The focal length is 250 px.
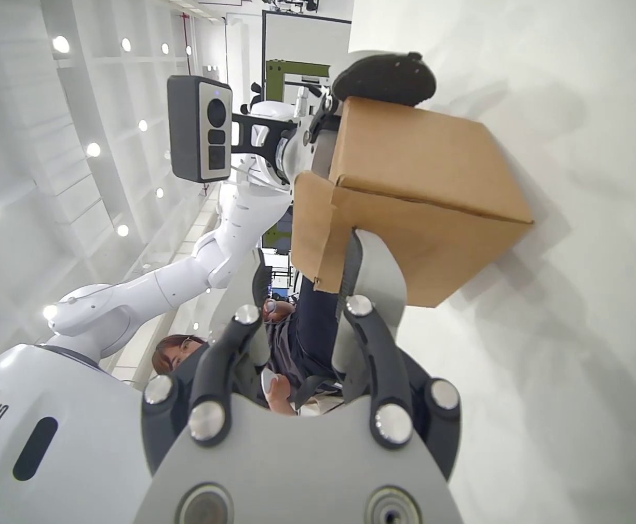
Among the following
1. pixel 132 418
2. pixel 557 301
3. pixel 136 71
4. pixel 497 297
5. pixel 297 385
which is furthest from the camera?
pixel 136 71

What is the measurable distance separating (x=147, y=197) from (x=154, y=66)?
9.640 ft

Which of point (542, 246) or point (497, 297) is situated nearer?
point (542, 246)

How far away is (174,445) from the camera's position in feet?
0.17

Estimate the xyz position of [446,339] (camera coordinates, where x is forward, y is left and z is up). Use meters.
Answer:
(0.173, -0.087, -0.053)

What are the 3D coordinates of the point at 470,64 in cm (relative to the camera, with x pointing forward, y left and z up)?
(13.8, -9.3, 12.0)

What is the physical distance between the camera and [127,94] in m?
4.37

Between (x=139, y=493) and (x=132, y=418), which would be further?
(x=132, y=418)

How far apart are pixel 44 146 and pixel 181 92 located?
17.673ft

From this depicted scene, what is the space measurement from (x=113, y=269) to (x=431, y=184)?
6.20 meters

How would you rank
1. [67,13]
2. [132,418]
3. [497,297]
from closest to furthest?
[497,297] < [132,418] < [67,13]

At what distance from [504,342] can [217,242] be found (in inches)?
18.74

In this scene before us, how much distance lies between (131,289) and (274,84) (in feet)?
2.26

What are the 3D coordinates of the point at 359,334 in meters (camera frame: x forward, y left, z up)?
(0.080, -0.013, -0.023)

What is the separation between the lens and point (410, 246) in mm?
114

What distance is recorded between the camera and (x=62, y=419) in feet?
0.91

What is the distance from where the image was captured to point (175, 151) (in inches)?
6.41

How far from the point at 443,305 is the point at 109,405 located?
44.5 cm

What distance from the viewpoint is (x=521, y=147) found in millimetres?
111

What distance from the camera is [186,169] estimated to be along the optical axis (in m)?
0.16

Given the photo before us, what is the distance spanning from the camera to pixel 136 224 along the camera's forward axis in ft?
16.69

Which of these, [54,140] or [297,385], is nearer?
[297,385]

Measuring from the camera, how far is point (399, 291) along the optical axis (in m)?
0.09
